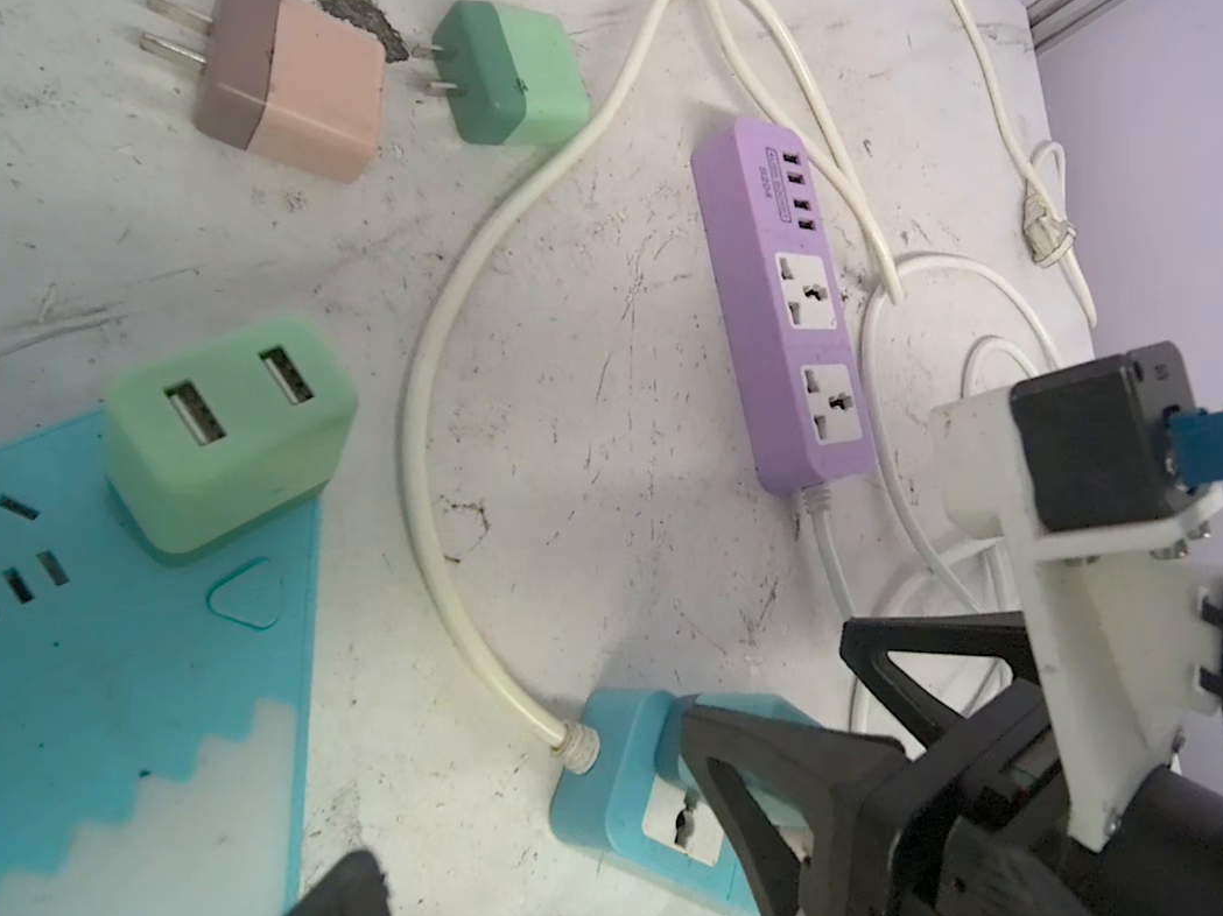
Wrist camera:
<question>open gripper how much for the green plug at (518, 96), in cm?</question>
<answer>about 5.2 centimetres</answer>
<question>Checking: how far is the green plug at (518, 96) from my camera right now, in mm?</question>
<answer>about 282 millimetres</answer>
